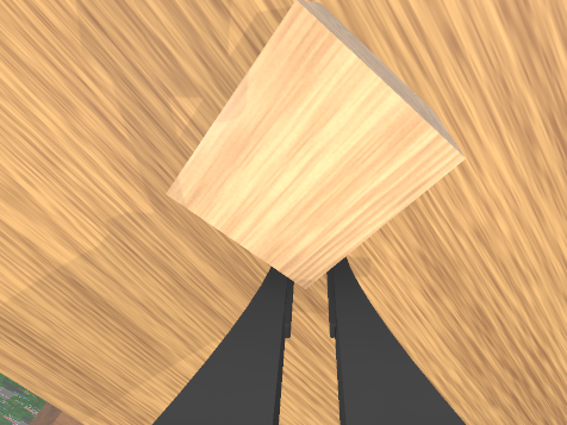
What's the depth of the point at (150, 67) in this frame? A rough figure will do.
112 mm.
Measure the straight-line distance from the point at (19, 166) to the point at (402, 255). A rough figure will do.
166 mm.
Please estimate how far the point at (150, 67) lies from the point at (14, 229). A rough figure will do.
117 mm.
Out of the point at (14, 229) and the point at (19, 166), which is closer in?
The point at (19, 166).
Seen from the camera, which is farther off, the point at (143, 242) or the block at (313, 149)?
The point at (143, 242).
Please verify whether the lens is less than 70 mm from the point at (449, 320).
Nope.
